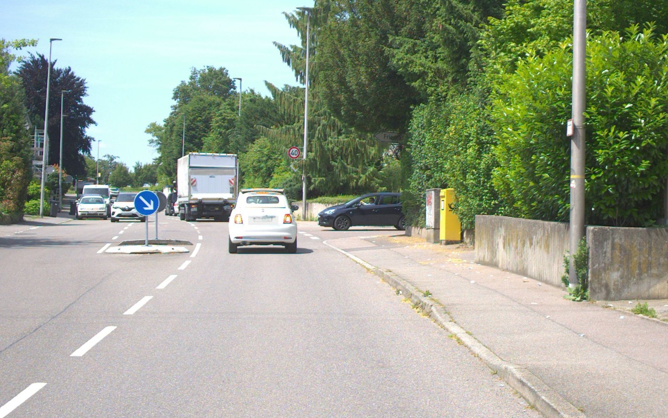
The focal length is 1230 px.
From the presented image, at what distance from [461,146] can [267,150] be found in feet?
155

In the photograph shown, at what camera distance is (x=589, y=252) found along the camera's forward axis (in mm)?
14937

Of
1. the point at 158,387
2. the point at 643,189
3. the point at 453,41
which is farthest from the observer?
the point at 453,41

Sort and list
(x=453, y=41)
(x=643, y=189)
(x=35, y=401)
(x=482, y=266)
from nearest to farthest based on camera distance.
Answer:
(x=35, y=401) < (x=643, y=189) < (x=482, y=266) < (x=453, y=41)

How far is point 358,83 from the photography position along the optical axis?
33705 millimetres

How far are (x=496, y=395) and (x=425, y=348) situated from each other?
2.61 m

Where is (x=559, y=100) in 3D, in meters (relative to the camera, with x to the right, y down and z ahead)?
(2.84, -1.36, 15.51)

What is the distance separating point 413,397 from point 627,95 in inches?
313

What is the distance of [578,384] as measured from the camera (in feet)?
28.7

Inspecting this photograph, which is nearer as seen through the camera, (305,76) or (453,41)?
(453,41)

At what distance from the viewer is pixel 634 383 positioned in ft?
28.8

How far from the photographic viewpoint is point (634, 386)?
8.62 m

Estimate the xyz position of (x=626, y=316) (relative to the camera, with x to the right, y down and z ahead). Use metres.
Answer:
(3.16, 1.15, 13.35)

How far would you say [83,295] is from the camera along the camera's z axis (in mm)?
17309

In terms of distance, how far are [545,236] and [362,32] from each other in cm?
1632

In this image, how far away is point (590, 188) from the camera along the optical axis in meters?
15.0

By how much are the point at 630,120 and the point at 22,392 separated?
28.4ft

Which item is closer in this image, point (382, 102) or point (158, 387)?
point (158, 387)

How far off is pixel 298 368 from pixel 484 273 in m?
9.78

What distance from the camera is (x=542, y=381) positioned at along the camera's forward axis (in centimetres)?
888

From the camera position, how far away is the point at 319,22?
63189mm

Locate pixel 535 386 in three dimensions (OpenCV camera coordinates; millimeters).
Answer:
(1426, 1245, 8750)

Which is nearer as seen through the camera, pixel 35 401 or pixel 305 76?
pixel 35 401
